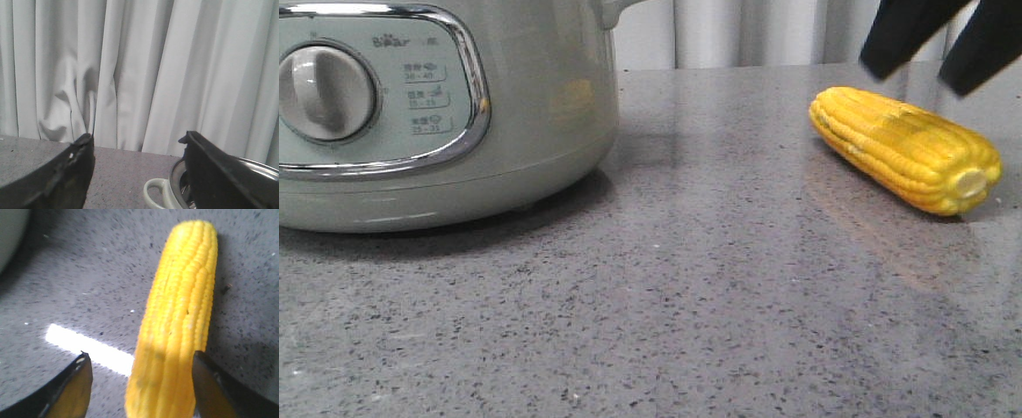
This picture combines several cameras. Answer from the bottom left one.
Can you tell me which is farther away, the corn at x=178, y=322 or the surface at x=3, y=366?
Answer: The surface at x=3, y=366.
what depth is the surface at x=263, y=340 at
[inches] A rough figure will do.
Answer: 7 inches.
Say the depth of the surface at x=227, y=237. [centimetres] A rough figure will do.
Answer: 20 centimetres.
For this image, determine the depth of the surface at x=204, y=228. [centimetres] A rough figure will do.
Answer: 17 centimetres.
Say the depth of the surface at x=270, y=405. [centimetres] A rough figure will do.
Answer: 7 centimetres.
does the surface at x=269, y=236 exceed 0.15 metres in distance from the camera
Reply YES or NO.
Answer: YES.
